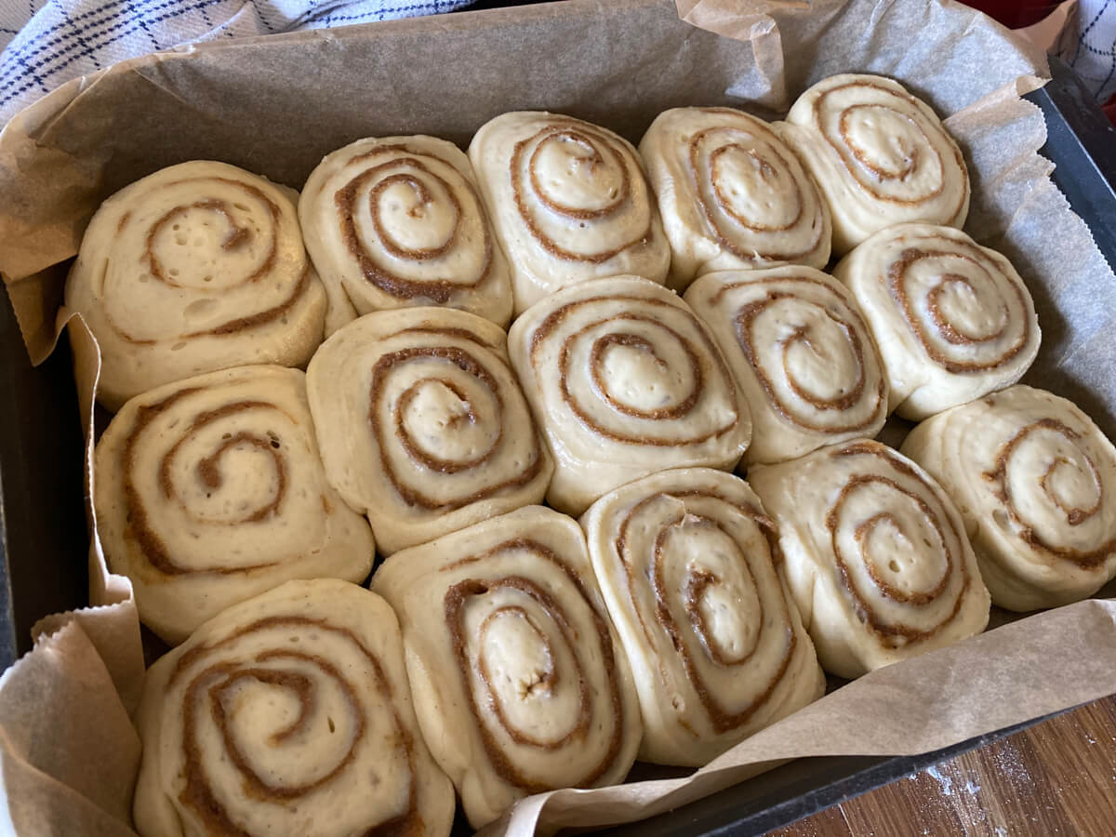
Next: overall length of the cinnamon roll @ [699, 610]. Answer in centimeters.
8.2 cm.
Quick one: is the cinnamon swirl @ [512, 660] under 3.4 cm wide? Return a boolean.
False
need distance the cinnamon swirl @ [512, 660] to the cinnamon roll @ [699, 610]
Answer in centimeters.
5.9 cm.
